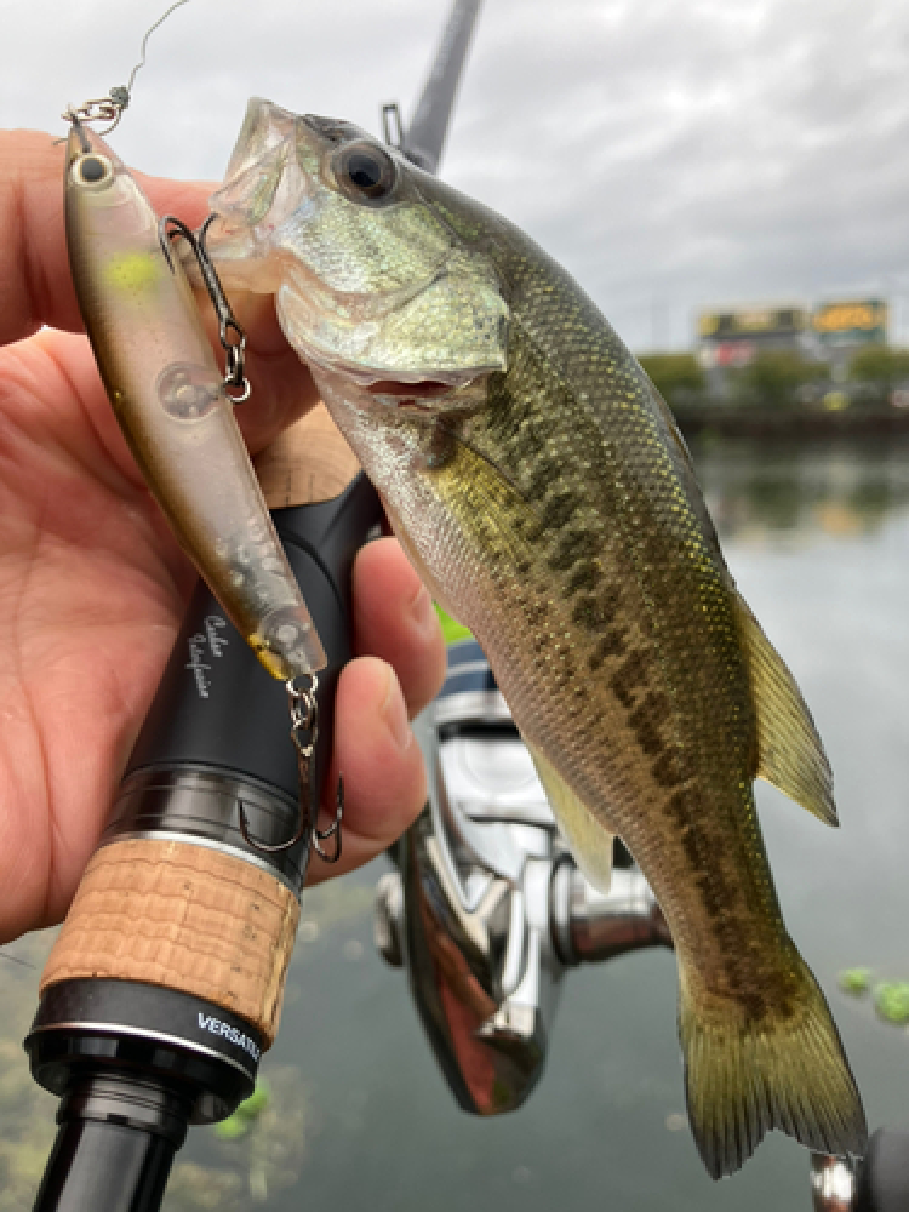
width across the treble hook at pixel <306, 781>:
1.4 centimetres
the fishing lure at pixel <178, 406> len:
7.3 centimetres
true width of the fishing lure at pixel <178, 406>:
1.3 centimetres
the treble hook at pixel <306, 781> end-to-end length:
2.5 centimetres
